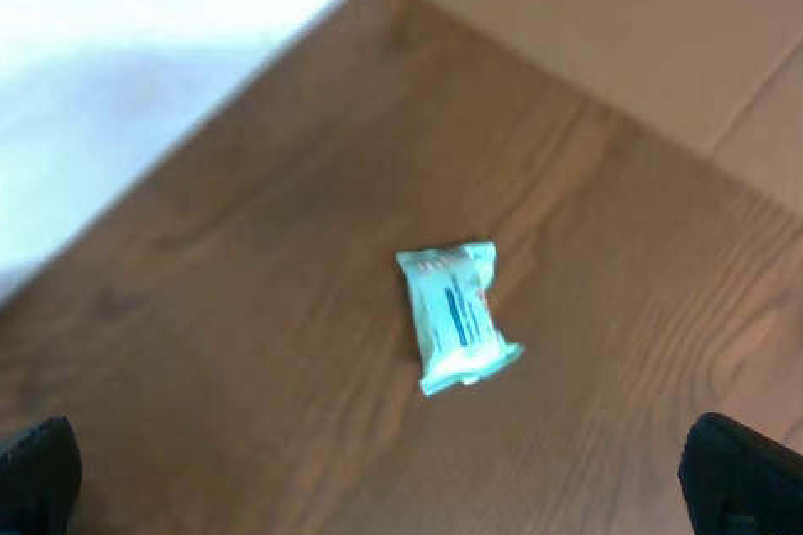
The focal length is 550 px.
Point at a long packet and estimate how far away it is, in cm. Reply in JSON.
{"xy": [467, 352], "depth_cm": 41.2}
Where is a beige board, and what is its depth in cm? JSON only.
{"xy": [669, 37], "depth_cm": 43.4}
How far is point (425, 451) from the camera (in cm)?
43.1
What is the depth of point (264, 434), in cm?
44.5
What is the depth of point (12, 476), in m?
0.078
